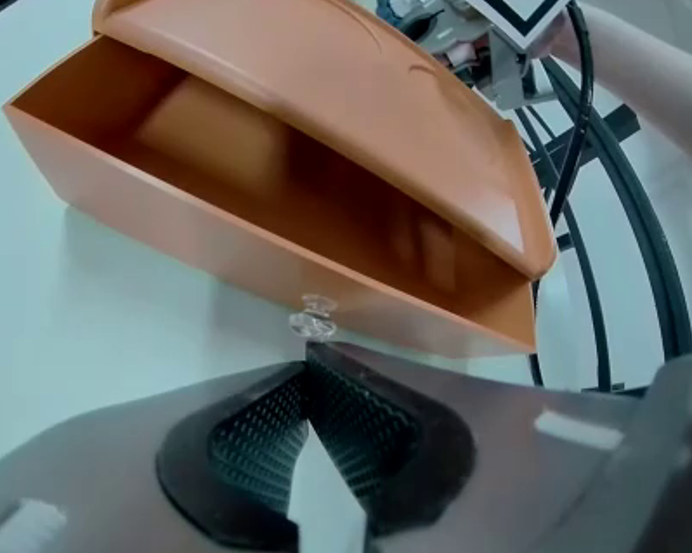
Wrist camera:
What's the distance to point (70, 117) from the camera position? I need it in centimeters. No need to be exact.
about 7 centimeters
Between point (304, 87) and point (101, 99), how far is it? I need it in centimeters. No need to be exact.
about 11 centimeters
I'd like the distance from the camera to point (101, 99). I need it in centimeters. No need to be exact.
about 8 centimeters
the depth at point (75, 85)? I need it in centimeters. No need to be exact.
about 6 centimeters
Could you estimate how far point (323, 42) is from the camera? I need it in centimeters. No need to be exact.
about 9 centimeters
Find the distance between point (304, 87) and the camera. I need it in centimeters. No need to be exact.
about 8 centimeters
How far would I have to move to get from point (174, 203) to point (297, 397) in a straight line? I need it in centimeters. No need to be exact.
about 9 centimeters
